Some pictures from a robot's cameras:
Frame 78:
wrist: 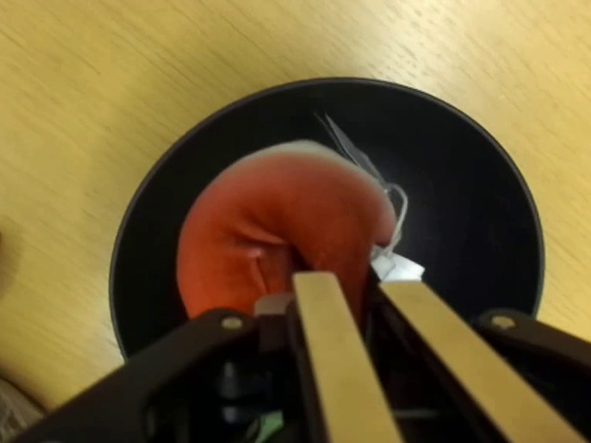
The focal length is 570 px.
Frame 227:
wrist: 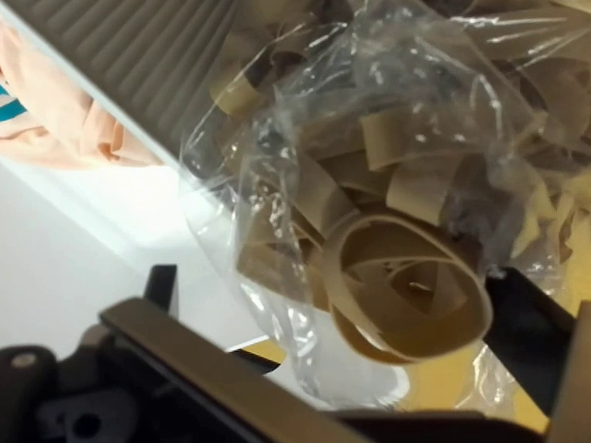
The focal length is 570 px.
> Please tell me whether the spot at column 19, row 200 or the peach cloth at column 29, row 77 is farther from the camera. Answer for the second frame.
the spot at column 19, row 200
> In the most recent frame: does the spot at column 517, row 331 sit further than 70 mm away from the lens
yes
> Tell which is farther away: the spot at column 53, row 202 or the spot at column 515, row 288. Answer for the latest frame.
the spot at column 53, row 202
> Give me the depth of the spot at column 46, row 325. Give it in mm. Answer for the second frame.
454 mm
